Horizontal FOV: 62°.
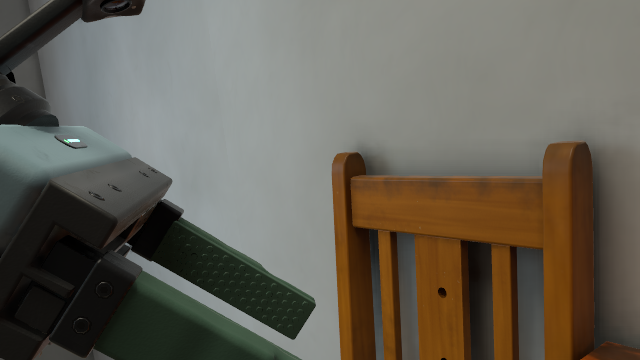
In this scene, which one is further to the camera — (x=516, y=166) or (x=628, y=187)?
(x=516, y=166)

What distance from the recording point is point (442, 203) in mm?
575

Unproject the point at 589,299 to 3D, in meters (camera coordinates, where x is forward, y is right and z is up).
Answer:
(0.480, 0.242, -0.107)

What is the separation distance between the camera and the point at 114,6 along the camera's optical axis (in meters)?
0.201

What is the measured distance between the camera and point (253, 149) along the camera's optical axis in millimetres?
951

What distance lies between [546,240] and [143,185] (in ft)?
1.272

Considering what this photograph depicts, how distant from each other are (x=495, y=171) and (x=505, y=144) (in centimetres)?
3.2

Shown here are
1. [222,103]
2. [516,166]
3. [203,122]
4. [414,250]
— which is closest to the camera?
[516,166]

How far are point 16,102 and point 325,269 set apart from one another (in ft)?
2.286

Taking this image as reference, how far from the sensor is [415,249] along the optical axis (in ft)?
2.028

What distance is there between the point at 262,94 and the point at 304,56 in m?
0.136

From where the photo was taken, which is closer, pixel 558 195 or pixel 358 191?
pixel 558 195

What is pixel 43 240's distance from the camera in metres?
0.136

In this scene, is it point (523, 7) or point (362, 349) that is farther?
point (362, 349)

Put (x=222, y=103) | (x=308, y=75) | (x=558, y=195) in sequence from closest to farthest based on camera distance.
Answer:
(x=558, y=195)
(x=308, y=75)
(x=222, y=103)

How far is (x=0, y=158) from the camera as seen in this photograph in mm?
133

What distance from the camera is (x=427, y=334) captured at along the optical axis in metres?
0.617

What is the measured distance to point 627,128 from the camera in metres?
0.454

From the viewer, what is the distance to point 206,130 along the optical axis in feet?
3.560

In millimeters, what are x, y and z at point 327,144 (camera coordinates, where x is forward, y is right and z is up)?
(781, 11, 52)

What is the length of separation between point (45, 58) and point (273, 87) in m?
1.604

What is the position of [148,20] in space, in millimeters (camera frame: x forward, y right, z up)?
(1223, -392, 365)

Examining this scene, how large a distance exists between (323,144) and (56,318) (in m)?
0.659
